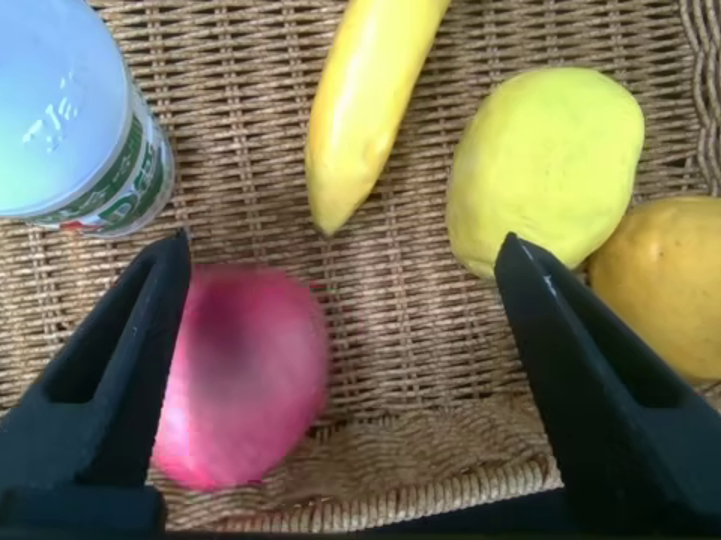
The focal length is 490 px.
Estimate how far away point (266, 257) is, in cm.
20.4
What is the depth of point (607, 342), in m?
0.091
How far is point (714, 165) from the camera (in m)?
0.217
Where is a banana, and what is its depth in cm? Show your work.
Position in the image: (370, 90)
Edge pixels: (318, 89), (400, 122)
Size in the image = sqrt((400 - 318)^2 + (122 - 89)^2) = 88 px
Real size: about 3.3 cm
Depth = focal length * real size / size in the image = 490 * 3.3 / 88 = 18.4 cm
